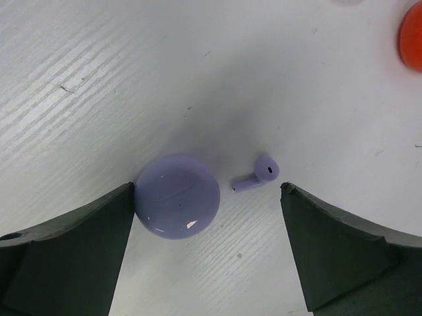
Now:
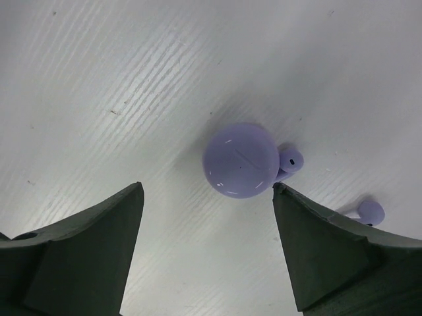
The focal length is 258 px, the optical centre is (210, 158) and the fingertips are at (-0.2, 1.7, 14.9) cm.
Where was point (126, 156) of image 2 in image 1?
[72, 149]
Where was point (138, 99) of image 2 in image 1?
[102, 78]
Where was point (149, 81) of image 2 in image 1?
[120, 59]
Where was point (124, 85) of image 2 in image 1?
[85, 56]
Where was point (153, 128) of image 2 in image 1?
[117, 117]
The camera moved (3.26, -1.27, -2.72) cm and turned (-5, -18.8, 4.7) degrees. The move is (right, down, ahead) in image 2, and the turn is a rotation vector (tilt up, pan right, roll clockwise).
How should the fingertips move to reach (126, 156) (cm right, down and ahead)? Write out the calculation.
Same point in image 1: (72, 149)
Lens distortion: small
With the camera's turn undone = (72, 149) rotated by (5, 18.8, -4.7) degrees = (166, 135)
Disparity in x = 166 - 126 = 40 px
Pixels from centre = 166 - 210 = -44 px
Depth = (focal length * move right - pixels from centre * move ahead) / disparity = (258 * 3.26 - (-44) * (-2.72)) / 40 = (841.08 - 119.68) / 40 = 721.4 / 40 = 18.0 cm
Right of the camera = (x - centre x) * depth / focal length = (126 - 210) * 18.0 / 258 = -5.9 cm
Down from the camera = (y - centre y) * depth / focal length = (156 - 158) * 18.0 / 258 = -0.1 cm
Offset = (right, down, depth) - fingertips = (-5.9, -0.1, 18.0) - (-0.2, 1.7, 14.9) = (-5.7, -1.8, 3.1) cm
Is that point where the fingertips would close? no
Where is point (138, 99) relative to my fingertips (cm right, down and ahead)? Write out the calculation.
Same point in image 1: (102, 78)
Lens distortion: small
With the camera's turn undone = (102, 78) rotated by (5, 18.8, -4.7) degrees = (184, 65)
Disparity in x = 184 - 138 = 46 px
Pixels from centre = 184 - 210 = -26 px
Depth = (focal length * move right - pixels from centre * move ahead) / disparity = (258 * 3.26 - (-26) * (-2.72)) / 46 = (841.08 - 70.72) / 46 = 770.36 / 46 = 16.7 cm
Right of the camera = (x - centre x) * depth / focal length = (138 - 210) * 16.7 / 258 = -4.7 cm
Down from the camera = (y - centre y) * depth / focal length = (99 - 158) * 16.7 / 258 = -3.8 cm
Offset = (right, down, depth) - fingertips = (-4.7, -3.8, 16.7) - (-0.2, 1.7, 14.9) = (-4.5, -5.5, 1.8) cm
Is that point where the fingertips would close? no
